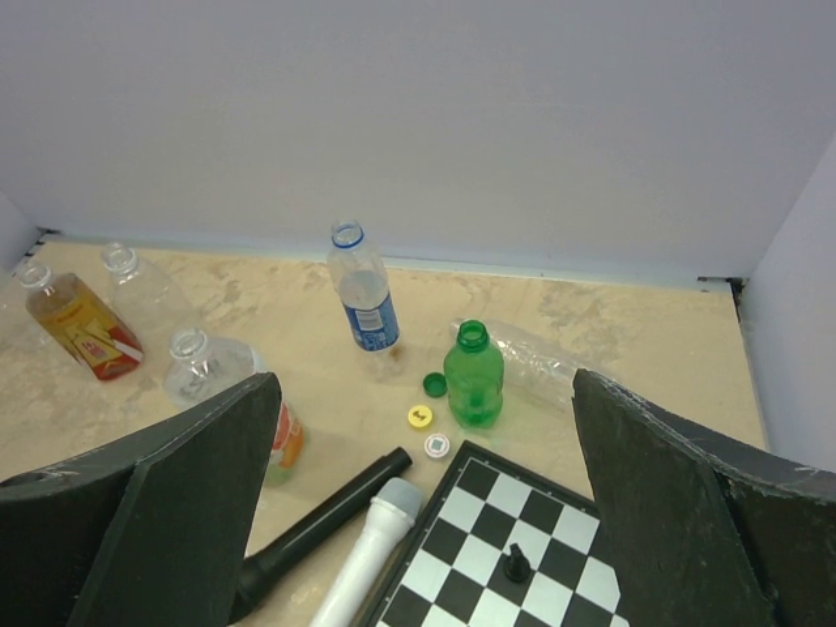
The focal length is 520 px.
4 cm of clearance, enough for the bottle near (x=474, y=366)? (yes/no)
No.
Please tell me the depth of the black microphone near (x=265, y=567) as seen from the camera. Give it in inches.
18.8 in.
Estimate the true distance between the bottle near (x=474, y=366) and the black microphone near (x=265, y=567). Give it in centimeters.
27.3 cm.
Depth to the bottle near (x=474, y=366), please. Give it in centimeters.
50.0 cm.
